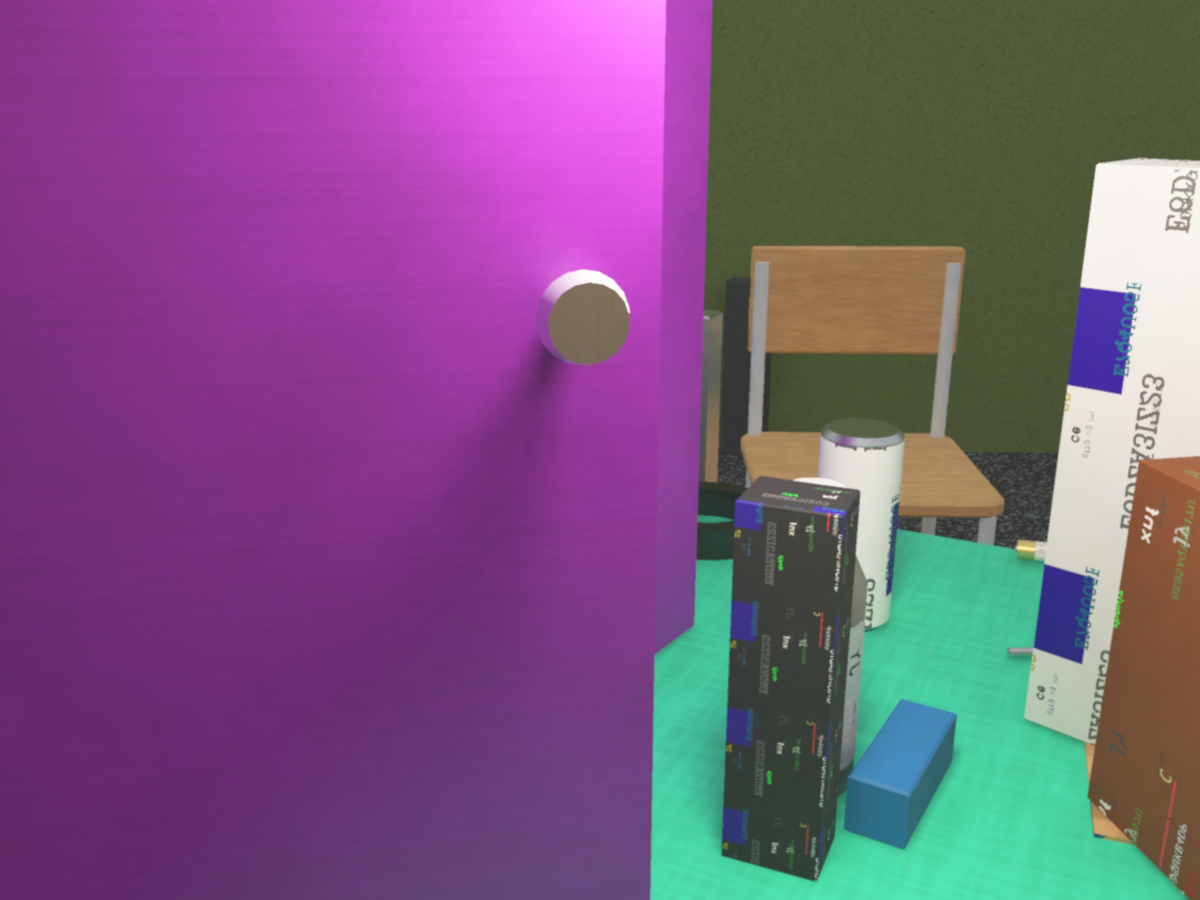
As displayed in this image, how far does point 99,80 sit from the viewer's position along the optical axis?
305mm

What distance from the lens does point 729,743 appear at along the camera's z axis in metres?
0.518

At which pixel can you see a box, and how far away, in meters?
(787,672), 0.495 meters

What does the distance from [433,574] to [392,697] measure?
1.79 inches

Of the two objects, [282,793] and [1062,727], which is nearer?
[282,793]

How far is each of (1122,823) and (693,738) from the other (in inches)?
8.54

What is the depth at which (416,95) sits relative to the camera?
324 millimetres

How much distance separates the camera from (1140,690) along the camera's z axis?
53.0 cm

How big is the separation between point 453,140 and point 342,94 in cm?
3.3

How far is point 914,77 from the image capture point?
3.412 metres

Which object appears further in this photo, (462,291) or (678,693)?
(678,693)

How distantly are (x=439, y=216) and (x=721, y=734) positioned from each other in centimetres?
39.5

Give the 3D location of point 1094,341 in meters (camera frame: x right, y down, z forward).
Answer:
(0.247, -0.054, 0.574)

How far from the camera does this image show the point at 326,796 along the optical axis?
0.385m

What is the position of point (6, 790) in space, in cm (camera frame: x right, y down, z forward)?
(-18.6, 10.7, 35.9)

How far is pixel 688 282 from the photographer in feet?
2.205

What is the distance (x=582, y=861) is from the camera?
1.365 ft
